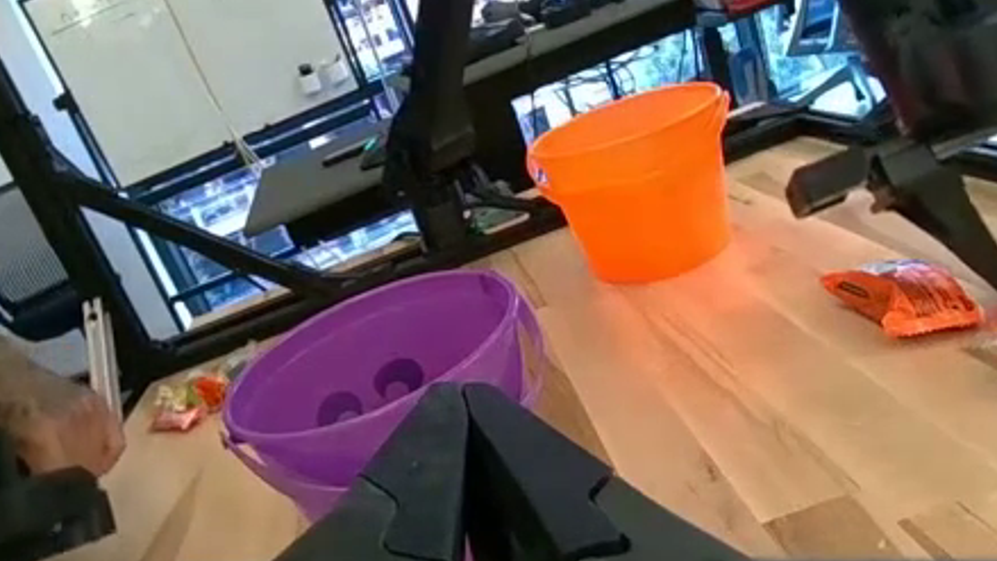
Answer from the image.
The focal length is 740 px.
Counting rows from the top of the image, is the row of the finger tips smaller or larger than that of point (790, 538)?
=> The row number is smaller for the finger tips.
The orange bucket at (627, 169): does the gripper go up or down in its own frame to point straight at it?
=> To aim directly at the orange bucket at (627, 169), the end effector must shift, in its own frame, down.
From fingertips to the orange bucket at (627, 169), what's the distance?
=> 44.4 centimeters, roughly.
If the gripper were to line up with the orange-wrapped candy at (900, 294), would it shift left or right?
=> My answer: right.
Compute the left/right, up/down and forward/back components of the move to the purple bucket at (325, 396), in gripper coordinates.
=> Measured from the fingertips in the gripper's frame, the purple bucket at (325, 396) lies 5.5 centimeters to the left, 14.2 centimeters down and 26.4 centimeters forward.
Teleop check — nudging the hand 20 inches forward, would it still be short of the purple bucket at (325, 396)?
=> No
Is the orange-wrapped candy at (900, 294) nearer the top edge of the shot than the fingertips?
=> Yes.
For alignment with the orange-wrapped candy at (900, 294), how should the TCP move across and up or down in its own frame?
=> Shift 24.9 centimeters to the right and 8.2 centimeters down.
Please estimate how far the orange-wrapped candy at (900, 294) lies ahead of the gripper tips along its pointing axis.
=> Around 26.6 centimeters forward.
